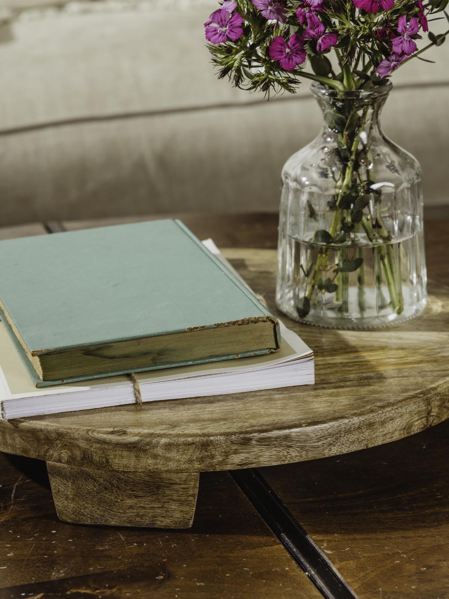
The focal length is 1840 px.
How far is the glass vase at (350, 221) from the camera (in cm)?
127.5
